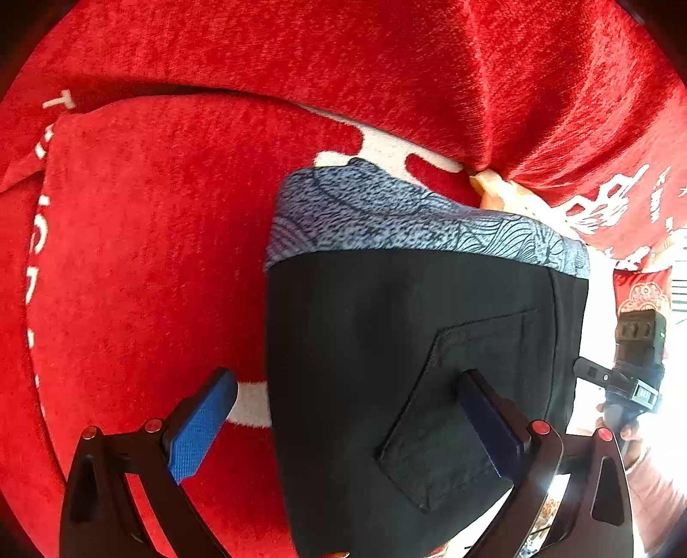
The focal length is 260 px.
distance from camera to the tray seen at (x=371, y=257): Not in the image.
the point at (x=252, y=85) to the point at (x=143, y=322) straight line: 14.3 centimeters.
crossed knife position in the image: No crossed knife visible.
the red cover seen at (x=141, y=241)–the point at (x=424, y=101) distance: 18.0 centimeters.
